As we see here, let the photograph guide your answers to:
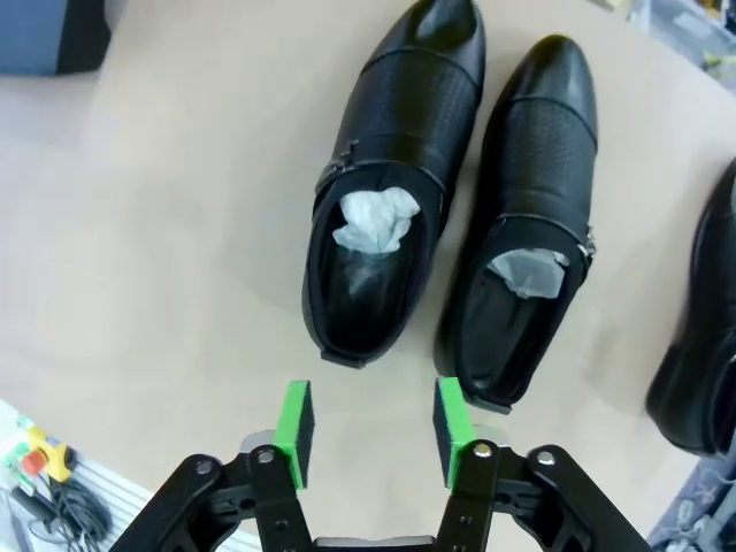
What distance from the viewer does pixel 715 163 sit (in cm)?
28.1

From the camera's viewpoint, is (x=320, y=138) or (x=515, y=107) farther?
(x=320, y=138)

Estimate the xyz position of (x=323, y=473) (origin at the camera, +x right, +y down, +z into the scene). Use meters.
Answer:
(-0.042, 0.177, 0.362)

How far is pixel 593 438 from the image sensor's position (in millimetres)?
341

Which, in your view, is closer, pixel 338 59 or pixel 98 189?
pixel 338 59

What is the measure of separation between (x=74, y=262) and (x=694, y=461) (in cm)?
69.7

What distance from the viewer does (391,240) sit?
280mm

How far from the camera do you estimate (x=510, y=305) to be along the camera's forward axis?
11.31 inches

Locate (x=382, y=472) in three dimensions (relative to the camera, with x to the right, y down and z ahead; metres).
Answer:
(0.013, 0.173, 0.358)

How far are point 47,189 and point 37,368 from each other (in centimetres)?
20.6

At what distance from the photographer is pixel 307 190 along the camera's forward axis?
313 millimetres

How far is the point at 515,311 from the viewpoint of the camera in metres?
0.285

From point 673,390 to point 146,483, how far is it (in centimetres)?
54.3

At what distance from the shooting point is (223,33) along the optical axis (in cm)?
28.9

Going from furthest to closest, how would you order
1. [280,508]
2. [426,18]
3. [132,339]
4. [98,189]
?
[132,339], [98,189], [426,18], [280,508]

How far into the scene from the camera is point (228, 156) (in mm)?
311

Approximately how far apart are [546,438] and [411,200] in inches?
9.90

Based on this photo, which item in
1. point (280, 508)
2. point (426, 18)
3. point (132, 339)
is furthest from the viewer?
point (132, 339)

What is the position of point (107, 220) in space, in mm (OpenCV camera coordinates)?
(-238, -58, 327)

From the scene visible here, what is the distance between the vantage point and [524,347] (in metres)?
0.264

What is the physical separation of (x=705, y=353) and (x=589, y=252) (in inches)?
6.59

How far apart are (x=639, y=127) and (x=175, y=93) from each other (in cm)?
39.4

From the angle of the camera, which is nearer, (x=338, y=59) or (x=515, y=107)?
(x=515, y=107)
